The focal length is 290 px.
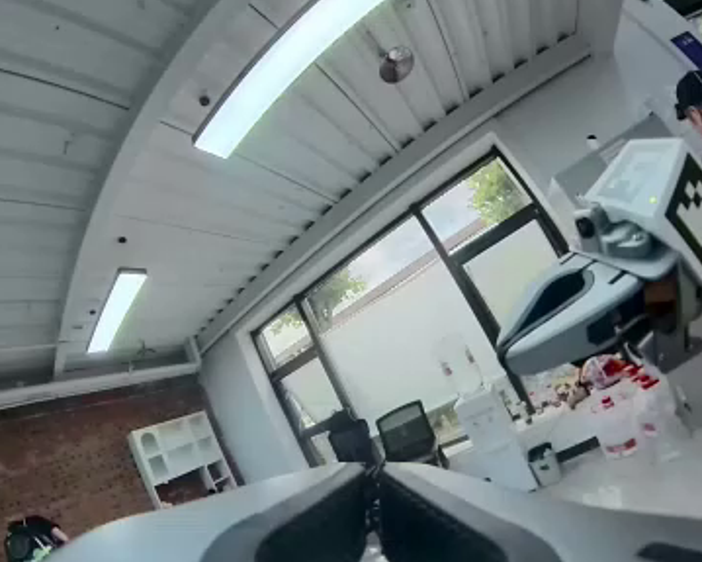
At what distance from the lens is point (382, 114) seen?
6.826 ft

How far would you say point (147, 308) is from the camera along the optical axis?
8.904 ft

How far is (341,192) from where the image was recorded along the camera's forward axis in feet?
8.994

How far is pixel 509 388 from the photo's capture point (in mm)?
2224

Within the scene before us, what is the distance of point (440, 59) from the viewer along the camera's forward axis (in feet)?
5.865

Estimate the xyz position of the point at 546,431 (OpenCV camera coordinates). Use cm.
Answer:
(150.1, 112.9, 181.0)

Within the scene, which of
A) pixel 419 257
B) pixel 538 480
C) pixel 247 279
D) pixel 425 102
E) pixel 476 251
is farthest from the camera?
pixel 247 279

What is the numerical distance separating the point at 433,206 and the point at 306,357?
7.178ft

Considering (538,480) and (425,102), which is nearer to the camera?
(538,480)

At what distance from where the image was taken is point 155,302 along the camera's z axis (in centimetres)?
269.6

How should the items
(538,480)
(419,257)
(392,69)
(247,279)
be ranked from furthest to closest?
(247,279) > (419,257) > (538,480) > (392,69)

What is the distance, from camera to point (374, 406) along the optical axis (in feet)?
9.705

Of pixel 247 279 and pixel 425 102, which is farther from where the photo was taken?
pixel 247 279

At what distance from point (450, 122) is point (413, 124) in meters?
0.338

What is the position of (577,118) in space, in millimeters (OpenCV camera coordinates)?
(1804, -1378, 1903)

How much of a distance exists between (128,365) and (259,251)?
2.454 meters

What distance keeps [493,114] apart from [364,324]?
234.2cm

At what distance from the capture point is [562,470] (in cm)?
161.7

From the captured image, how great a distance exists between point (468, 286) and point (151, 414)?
3983mm

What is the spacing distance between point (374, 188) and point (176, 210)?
5.345 ft

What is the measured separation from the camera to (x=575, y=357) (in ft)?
0.516

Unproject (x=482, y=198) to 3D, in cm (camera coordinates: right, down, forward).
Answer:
(120.6, -78.6, 258.5)

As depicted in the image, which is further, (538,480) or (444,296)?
(444,296)
